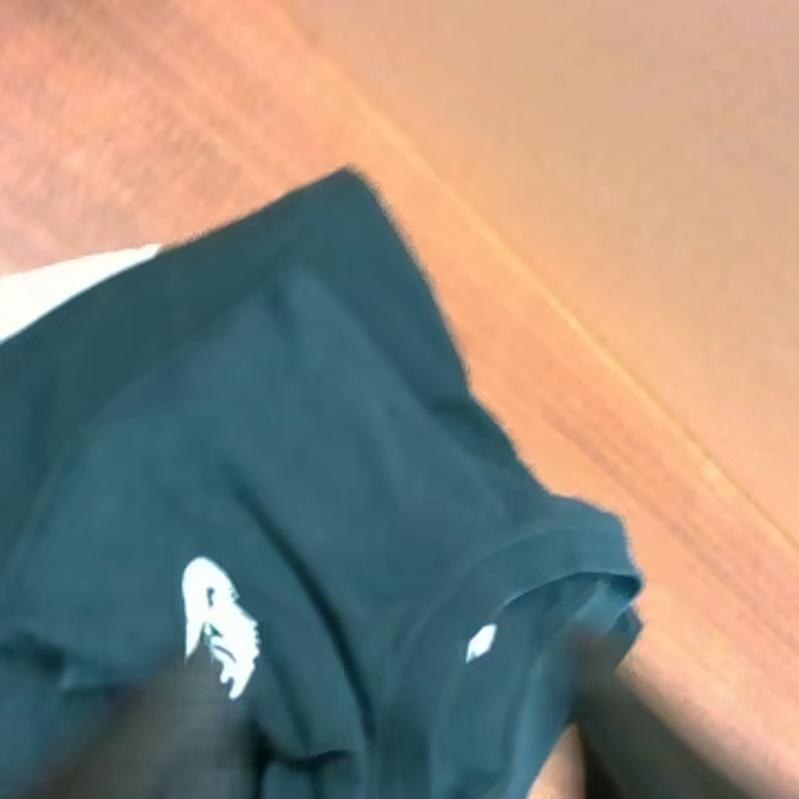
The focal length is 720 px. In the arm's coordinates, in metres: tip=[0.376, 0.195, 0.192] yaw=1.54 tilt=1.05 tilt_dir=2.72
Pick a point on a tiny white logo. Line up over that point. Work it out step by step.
Tiny white logo: pixel (480, 642)
Where the gripper would land: (63, 721)
Error right in the picture ~ 0.116 m
Error up in the picture ~ 0.028 m
Picture right, in the arm's axes = (cos(yaw), sin(yaw)) = (cos(1.54), sin(1.54)) = (0.031, 1.000)
Picture up, in the arm's axes = (-sin(yaw), cos(yaw)) = (-1.000, 0.031)
Move = error right * picture right + error up * picture up = 0.116 * (0.031, 1.000) + 0.028 * (-1.000, 0.031) = (-0.024, 0.117) m
Goal = tip + move = (0.376, 0.195) + (-0.024, 0.117) = (0.352, 0.312) m
Length of the move = sqrt((-0.024)**2 + 0.117**2) = 0.119 m
Lined up to begin with (within 0.02 m)? 0.119 >= 0.02, so no
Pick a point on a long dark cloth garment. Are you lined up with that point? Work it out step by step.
Long dark cloth garment: pixel (209, 478)
Where the gripper would land: (63, 721)
Error right in the picture ~ 0.011 m
Error up in the picture ~ 0.065 m
Picture right, in the arm's axes = (cos(yaw), sin(yaw)) = (cos(1.54), sin(1.54)) = (0.031, 1.000)
Picture up, in the arm's axes = (-sin(yaw), cos(yaw)) = (-1.000, 0.031)
Move = error right * picture right + error up * picture up = 0.011 * (0.031, 1.000) + 0.065 * (-1.000, 0.031) = (-0.065, 0.013) m
Goal = tip + move = (0.376, 0.195) + (-0.065, 0.013) = (0.311, 0.208) m
Length of the move = sqrt((-0.065)**2 + 0.013**2) = 0.066 m
Lined up (within 0.02 m)? 0.066 >= 0.02, so no
